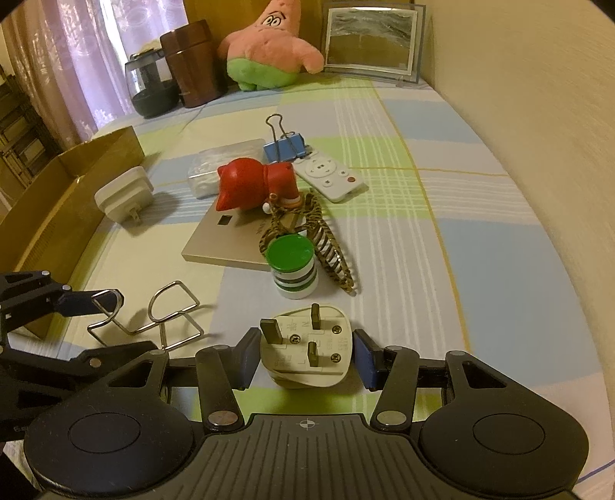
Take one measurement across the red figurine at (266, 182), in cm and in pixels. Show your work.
True span: about 6.3 cm
Edges: (219, 185), (296, 181)
Span in the image = sqrt((296 - 219)^2 + (185 - 181)^2) = 77 px
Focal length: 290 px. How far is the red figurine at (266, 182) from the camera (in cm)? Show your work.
Depth = focal length * true span / span in the image = 290 * 6.3 / 77 = 23.7 cm
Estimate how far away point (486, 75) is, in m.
0.252
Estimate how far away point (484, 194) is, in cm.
24.0
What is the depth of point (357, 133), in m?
0.334
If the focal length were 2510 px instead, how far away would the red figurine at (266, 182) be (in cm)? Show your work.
Depth = focal length * true span / span in the image = 2510 * 6.3 / 77 = 205.4 cm
